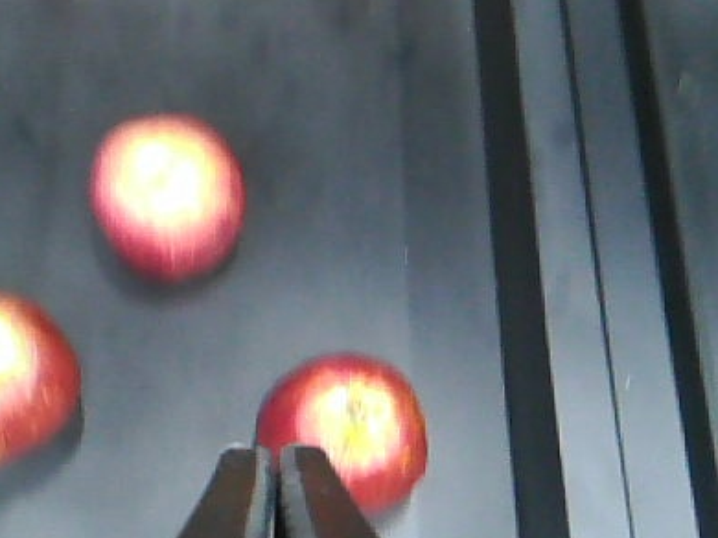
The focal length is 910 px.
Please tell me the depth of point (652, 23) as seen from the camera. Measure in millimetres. Close to 494 millimetres.
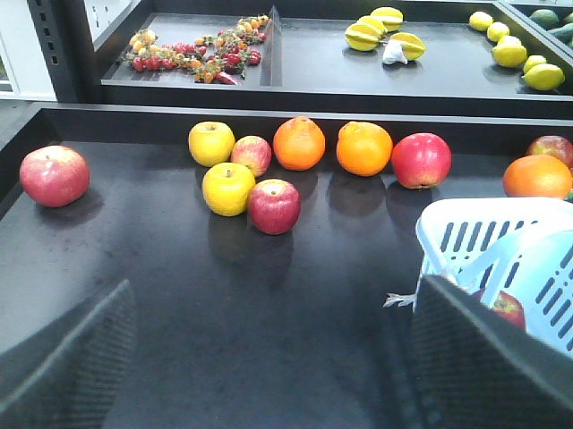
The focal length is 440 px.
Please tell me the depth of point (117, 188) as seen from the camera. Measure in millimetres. Close to 718 millimetres.
